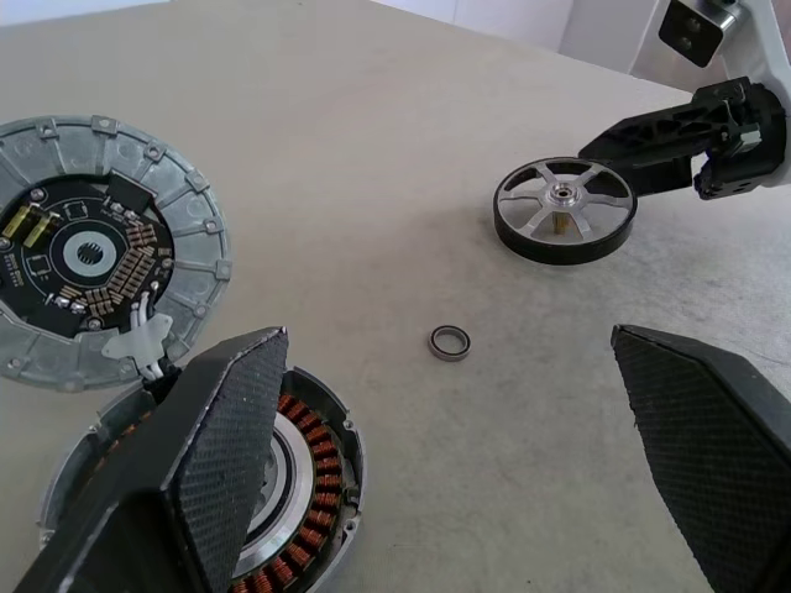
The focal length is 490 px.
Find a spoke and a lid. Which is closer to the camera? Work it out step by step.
Spoke: pixel (597, 198), depth ~ 27.2 cm
Lid: pixel (116, 252), depth ~ 14.9 cm
Comparison: 14.9 < 27.2
Closer: lid
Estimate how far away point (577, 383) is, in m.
0.211
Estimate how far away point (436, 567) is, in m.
0.153
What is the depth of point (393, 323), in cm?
22.8
